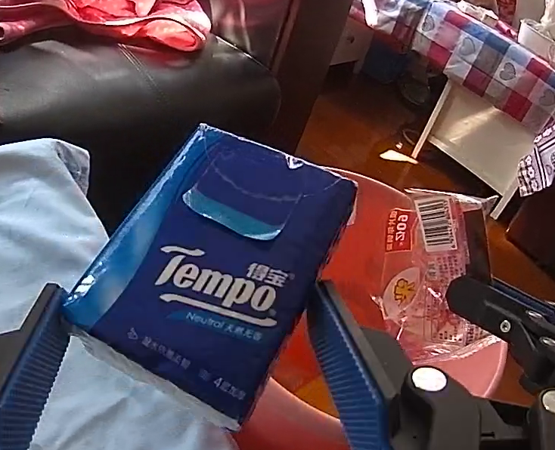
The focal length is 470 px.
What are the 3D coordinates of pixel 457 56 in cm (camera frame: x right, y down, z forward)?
(58.3, -50.4, 132.3)

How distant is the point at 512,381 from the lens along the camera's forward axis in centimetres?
98.9

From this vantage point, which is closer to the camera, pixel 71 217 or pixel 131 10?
pixel 71 217

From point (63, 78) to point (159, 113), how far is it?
16.7cm

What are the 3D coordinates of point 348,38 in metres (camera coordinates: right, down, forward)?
(0.313, -0.753, 1.806)

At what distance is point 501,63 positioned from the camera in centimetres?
124.3

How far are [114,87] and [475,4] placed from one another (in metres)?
1.47

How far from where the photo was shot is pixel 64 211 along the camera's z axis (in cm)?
29.5

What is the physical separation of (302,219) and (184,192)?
1.27 inches

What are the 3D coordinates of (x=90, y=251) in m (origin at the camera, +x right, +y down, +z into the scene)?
(-0.116, 0.018, 0.275)

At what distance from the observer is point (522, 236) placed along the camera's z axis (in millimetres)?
1377

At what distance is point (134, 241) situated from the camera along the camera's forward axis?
115 mm

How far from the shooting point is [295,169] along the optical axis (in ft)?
0.43

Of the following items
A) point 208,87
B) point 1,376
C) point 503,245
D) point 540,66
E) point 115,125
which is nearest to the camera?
point 1,376

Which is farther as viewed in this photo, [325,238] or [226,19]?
[226,19]

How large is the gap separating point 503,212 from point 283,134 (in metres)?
0.88

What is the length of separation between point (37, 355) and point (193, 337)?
36mm

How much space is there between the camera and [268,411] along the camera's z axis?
0.23 m

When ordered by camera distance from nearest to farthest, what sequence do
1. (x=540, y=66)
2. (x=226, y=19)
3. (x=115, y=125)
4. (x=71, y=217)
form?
(x=71, y=217) → (x=115, y=125) → (x=226, y=19) → (x=540, y=66)

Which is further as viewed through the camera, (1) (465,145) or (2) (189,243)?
(1) (465,145)

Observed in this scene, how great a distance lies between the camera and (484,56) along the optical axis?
1269mm

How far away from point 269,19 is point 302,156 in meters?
0.56

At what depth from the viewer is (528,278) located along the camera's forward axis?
4.246 ft
